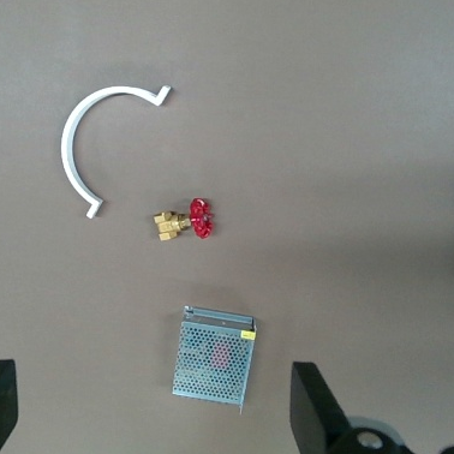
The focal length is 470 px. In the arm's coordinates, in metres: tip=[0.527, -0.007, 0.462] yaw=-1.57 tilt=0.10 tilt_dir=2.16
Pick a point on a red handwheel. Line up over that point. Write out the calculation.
Red handwheel: pixel (201, 217)
Spot straight below the gripper: (201, 212)
Gap right in the picture ≈ -0.001 m
Gap up in the picture ≈ -0.007 m
Picture right, in the arm's axes = (cos(yaw), sin(yaw)) = (cos(-1.57), sin(-1.57)) = (0.001, -1.000)
Picture up, in the arm's axes = (-sin(yaw), cos(yaw)) = (1.000, 0.001)
Move = gap right * picture right + gap up * picture up = -0.001 * (0.001, -1.000) + (-0.007) * (1.000, 0.001) = (-0.007, 0.001) m
Target = tip + move = (0.527, -0.007) + (-0.007, 0.001) = (0.520, -0.006) m
Length of the move = sqrt((-0.007)^2 + 0.001^2) = 0.007 m
Lined up to begin with (within 0.02 m)? 0.007 < 0.02, so yes
